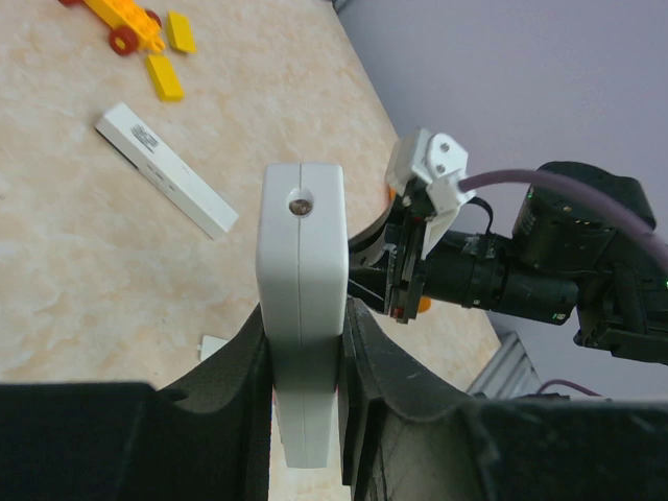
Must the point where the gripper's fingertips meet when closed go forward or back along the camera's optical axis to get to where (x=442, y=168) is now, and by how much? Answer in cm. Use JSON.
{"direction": "forward", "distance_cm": 14.0}

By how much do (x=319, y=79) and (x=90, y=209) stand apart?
45.5 cm

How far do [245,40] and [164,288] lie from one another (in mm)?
394

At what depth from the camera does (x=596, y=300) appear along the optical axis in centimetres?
32.1

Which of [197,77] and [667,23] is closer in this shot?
[197,77]

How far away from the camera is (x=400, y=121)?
880 millimetres

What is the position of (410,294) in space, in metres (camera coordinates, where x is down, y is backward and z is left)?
(0.033, -0.339, -0.057)

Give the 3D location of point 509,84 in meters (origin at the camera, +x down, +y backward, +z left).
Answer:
(-0.274, -0.753, -0.289)

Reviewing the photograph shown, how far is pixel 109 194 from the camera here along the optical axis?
38.9 centimetres

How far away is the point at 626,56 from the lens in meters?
0.657

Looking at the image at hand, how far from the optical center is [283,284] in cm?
9.6

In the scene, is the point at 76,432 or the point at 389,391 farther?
the point at 389,391

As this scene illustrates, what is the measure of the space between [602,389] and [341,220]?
86.7 centimetres

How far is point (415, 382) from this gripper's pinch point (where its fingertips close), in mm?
70

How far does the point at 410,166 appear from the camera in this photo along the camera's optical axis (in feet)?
0.910

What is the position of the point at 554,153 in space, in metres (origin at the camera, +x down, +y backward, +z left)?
(-0.156, -0.740, -0.355)

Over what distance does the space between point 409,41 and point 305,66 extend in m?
0.249

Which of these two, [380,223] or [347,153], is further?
[347,153]

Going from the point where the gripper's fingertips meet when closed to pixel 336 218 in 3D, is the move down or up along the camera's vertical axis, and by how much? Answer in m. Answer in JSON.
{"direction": "up", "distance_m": 0.026}

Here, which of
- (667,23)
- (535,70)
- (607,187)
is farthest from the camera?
(535,70)

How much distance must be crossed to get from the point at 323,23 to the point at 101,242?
1.990ft

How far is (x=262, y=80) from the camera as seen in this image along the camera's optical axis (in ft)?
1.989

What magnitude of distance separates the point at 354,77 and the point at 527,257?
585 mm

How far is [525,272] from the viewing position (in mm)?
328

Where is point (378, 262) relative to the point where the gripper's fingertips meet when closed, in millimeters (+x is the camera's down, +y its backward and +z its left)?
(-10, -199, -41)

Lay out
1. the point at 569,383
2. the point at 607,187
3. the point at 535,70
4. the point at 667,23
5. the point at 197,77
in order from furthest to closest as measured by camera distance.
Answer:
the point at 569,383 → the point at 535,70 → the point at 667,23 → the point at 197,77 → the point at 607,187

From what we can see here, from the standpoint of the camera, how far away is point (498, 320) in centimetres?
86.1
